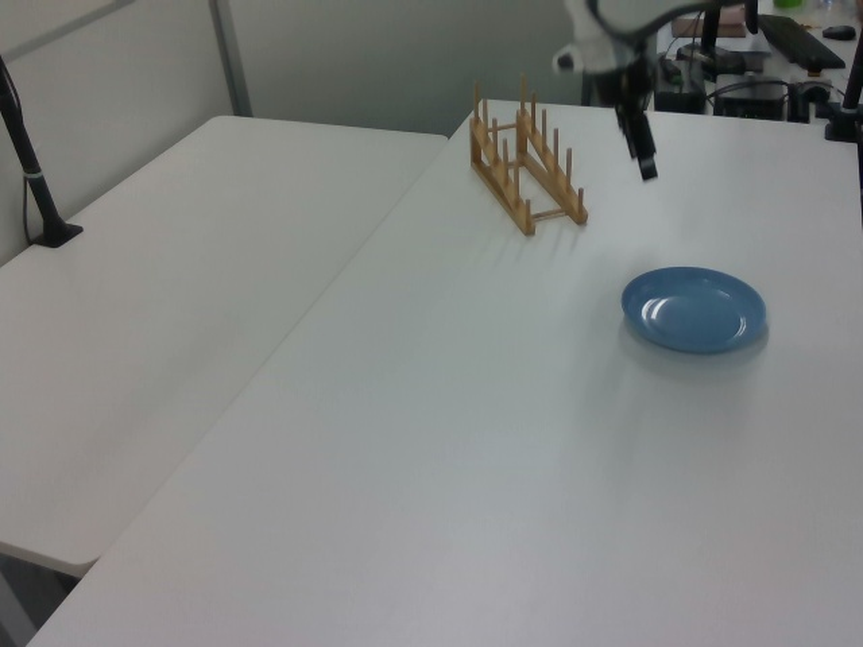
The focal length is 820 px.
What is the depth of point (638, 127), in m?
1.11
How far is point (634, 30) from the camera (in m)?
0.96
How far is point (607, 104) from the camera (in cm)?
113.7
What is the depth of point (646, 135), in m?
1.11
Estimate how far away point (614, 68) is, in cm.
110.5
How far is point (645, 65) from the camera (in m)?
1.12
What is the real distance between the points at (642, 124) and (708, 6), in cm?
21.0
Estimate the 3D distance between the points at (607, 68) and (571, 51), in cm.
6.4
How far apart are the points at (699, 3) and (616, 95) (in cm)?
21.3
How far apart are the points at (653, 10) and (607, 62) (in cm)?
15.7
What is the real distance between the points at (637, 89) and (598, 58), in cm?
7.0
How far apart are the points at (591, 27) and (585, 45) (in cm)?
2.6
